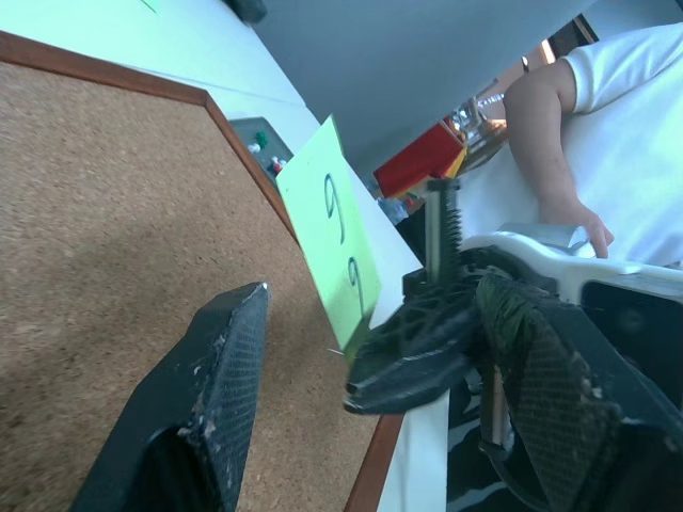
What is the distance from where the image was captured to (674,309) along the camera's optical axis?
0.371ft

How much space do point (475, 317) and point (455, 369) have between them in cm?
1.7

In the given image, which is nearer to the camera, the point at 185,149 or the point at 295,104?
the point at 185,149

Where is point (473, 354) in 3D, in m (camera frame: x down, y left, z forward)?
(0.029, -0.040, 0.126)

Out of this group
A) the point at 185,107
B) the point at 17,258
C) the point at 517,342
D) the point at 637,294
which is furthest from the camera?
the point at 185,107

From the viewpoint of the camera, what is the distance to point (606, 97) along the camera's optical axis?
69.5cm

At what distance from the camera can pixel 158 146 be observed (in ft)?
0.80

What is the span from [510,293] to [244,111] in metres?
0.40

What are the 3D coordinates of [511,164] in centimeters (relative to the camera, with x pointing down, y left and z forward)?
(-16.5, -30.2, 73.9)

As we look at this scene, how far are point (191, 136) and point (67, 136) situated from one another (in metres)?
0.10

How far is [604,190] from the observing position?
70.6 centimetres

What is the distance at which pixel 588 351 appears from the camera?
0.217 feet

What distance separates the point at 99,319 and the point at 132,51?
0.25 metres

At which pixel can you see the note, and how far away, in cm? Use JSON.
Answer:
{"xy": [338, 234], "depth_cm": 15.7}

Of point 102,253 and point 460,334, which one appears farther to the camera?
point 102,253

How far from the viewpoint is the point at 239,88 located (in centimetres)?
45.7

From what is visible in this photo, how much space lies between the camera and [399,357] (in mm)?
115

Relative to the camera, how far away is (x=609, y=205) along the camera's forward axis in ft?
2.32
